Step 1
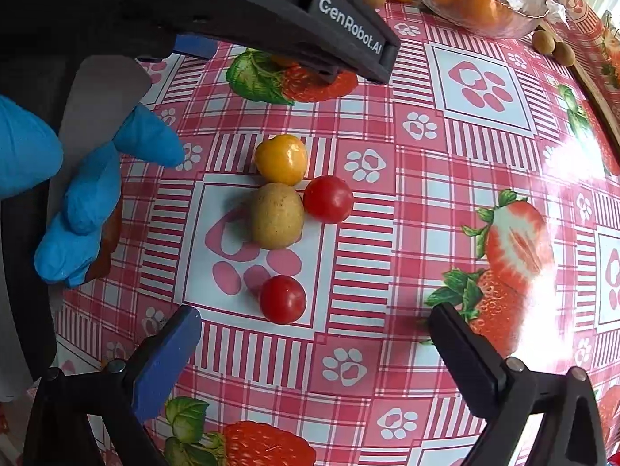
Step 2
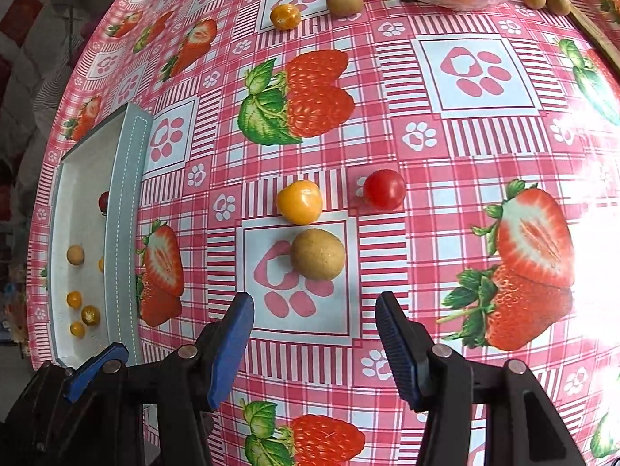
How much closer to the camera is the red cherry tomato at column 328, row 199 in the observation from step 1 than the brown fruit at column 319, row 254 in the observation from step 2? 1.0 inches
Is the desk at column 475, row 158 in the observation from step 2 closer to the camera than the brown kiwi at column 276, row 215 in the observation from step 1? no
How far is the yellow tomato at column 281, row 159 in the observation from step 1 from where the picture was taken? 4.4 inches
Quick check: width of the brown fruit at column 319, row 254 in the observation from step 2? 1.1 inches
